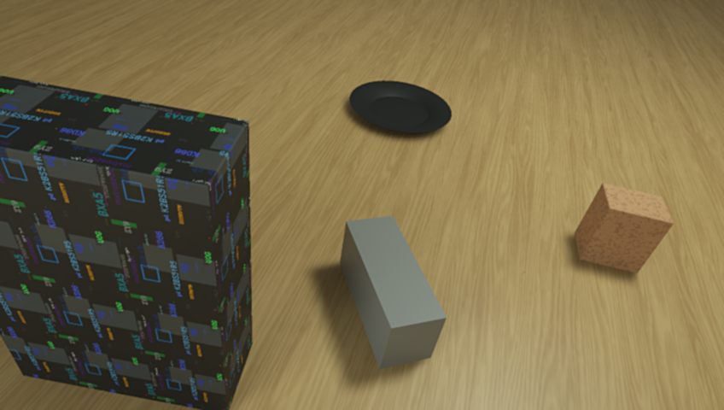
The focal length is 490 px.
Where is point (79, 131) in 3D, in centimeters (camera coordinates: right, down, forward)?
(-14.2, -3.7, 24.7)

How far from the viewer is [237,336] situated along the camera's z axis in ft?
1.151

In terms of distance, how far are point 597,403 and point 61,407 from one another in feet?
1.379

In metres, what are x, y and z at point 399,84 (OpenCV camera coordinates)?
(0.062, -0.195, 0.799)

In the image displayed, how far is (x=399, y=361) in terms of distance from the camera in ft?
1.362

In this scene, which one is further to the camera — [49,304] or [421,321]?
[421,321]

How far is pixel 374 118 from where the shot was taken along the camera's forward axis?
2.326ft

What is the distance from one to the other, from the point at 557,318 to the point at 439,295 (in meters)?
0.118

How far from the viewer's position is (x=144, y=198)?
0.781 feet

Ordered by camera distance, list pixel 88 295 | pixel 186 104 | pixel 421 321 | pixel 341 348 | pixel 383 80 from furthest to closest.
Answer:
pixel 383 80 → pixel 186 104 → pixel 341 348 → pixel 421 321 → pixel 88 295

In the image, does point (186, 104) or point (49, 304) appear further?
point (186, 104)

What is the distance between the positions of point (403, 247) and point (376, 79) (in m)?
0.458

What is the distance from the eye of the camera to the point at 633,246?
1.721ft

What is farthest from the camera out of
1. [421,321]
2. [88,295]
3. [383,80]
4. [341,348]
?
[383,80]

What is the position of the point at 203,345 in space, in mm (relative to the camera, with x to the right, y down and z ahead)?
(-100, 89, 312)

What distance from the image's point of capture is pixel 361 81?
0.819 metres

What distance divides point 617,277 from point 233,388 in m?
0.416

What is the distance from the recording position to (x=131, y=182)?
0.233m

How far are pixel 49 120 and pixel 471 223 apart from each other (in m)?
0.438

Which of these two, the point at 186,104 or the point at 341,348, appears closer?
the point at 341,348

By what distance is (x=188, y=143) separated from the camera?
0.252 m

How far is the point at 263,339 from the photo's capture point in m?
0.419

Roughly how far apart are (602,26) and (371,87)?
2.586 ft
